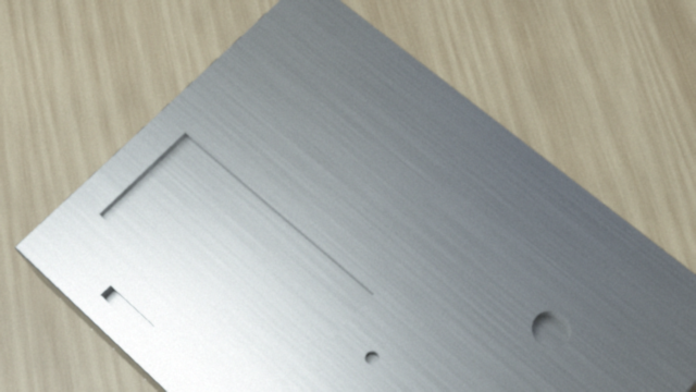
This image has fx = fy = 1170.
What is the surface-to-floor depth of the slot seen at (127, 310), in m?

0.006

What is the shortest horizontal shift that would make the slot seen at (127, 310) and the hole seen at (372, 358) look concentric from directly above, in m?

0.071

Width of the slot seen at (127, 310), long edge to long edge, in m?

0.004

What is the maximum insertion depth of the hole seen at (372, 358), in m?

0.004

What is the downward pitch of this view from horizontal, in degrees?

67

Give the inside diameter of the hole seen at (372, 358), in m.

0.004

